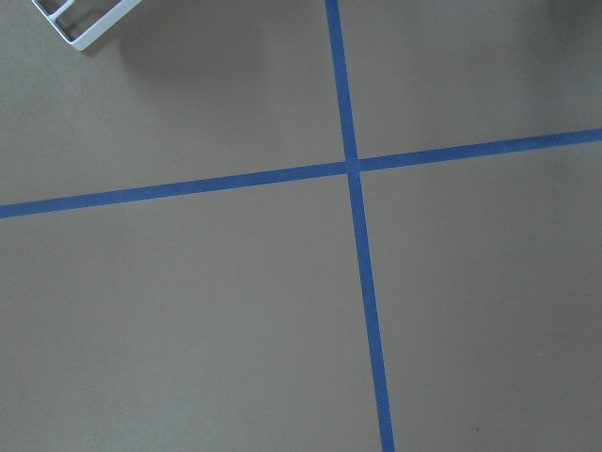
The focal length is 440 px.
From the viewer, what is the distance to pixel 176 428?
0.35 metres

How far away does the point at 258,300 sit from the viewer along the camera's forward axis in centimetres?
34.8

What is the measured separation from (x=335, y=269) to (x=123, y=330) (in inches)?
6.93

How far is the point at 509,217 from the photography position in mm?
344

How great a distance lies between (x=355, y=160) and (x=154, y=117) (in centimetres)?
16.3

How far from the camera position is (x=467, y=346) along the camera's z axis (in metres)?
0.34

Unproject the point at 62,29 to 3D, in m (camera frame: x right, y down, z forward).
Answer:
(-0.190, -0.158, 0.347)

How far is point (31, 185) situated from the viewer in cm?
35.1

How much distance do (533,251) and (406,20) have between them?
0.21 m

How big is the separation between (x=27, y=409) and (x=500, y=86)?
0.46 meters

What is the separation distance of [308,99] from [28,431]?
351mm

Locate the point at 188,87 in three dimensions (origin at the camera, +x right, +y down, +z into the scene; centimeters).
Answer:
(-9.0, -11.2, 34.8)

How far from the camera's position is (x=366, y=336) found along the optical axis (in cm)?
34.7

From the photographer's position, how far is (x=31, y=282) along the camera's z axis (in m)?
0.35

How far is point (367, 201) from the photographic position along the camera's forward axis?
346mm

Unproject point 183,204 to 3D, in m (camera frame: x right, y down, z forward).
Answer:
(-0.094, -0.019, 0.349)

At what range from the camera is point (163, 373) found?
35.0 centimetres

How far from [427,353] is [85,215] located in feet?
0.96
